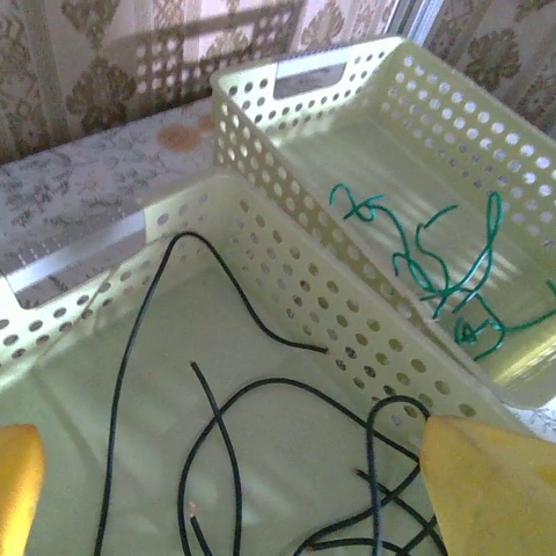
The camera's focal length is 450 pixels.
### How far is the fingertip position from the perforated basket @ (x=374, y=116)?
Roughly 43.9 centimetres.

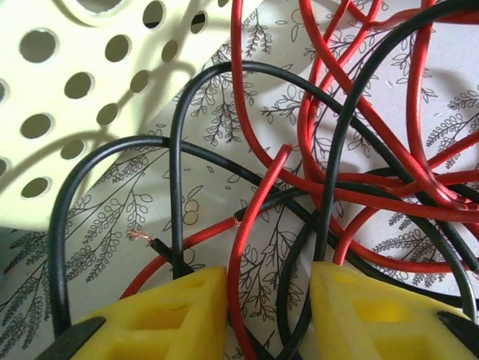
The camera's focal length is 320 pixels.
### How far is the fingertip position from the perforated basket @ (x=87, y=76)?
Roughly 7.6 centimetres.

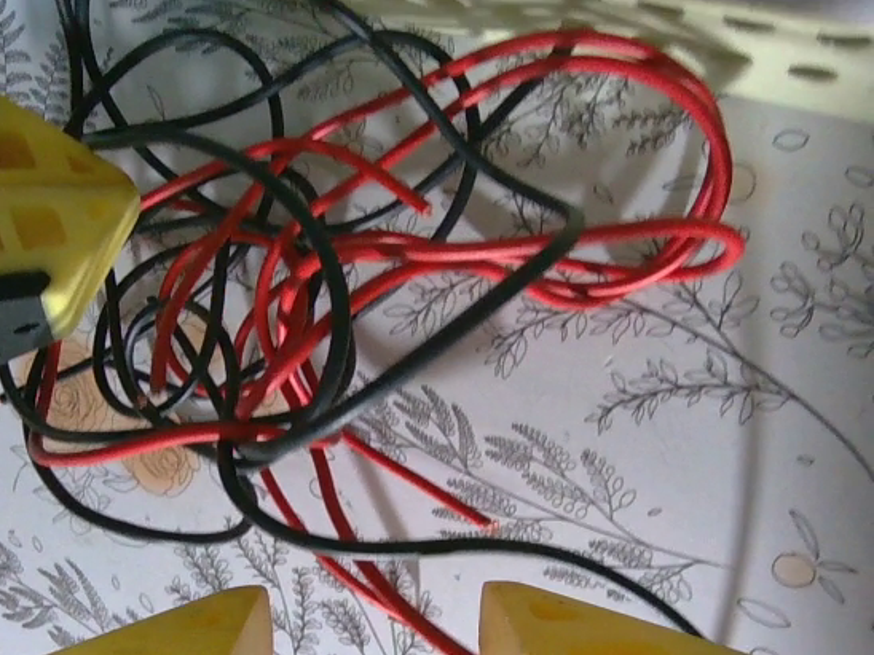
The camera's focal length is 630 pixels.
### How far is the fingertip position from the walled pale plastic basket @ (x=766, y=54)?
Roughly 12.1 centimetres.

